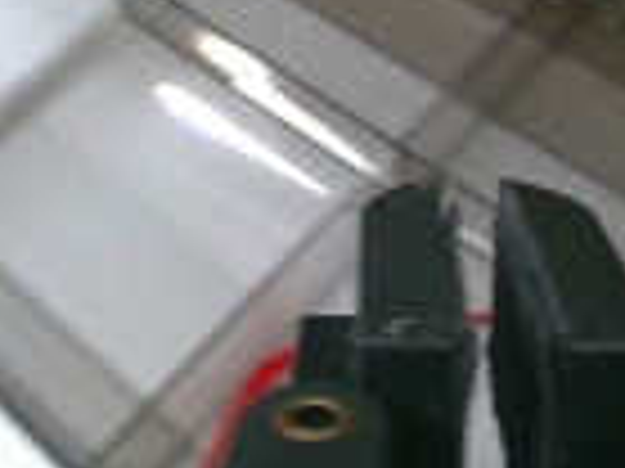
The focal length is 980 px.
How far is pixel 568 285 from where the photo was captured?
0.260 ft

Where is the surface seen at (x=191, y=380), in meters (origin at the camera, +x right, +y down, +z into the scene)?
(-0.019, 0.023, 0.156)

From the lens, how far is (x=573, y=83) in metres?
0.174

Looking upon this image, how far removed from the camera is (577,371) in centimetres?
7.1

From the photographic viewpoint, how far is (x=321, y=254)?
16.4 centimetres

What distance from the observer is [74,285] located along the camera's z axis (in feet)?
0.551

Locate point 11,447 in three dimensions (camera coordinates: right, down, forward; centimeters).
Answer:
(-4.6, 3.3, 15.5)

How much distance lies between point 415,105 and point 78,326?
0.070 metres

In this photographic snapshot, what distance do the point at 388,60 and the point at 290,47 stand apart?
20 millimetres

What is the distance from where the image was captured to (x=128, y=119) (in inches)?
7.29

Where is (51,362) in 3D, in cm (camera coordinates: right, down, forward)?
(-4.2, 2.0, 16.1)

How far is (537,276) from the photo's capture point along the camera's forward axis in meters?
0.082

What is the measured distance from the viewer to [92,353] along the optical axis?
16.1cm

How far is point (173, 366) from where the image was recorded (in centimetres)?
15.8
